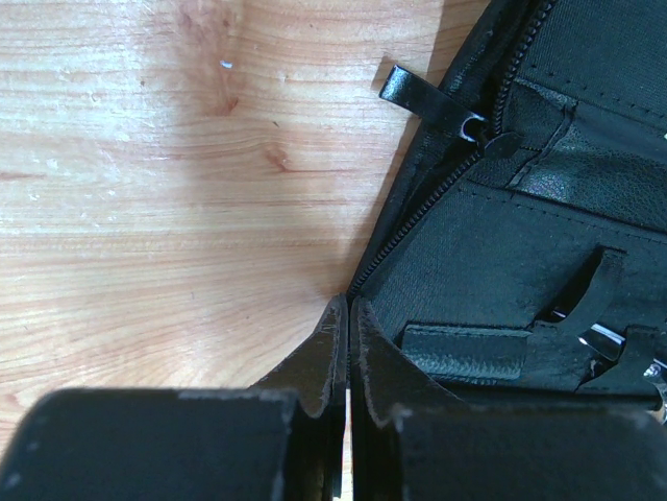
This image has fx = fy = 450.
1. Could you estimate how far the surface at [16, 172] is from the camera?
11.2 centimetres, roughly.
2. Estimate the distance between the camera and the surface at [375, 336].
Roughly 10.6 centimetres.
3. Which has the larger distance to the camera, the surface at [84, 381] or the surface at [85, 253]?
The surface at [84, 381] is farther.
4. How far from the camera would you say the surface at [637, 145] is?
That's 13.3 centimetres.
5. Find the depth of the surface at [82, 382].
Maybe 15.5 centimetres.
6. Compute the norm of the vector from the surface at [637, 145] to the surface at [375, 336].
Somewhere around 10.2 centimetres.
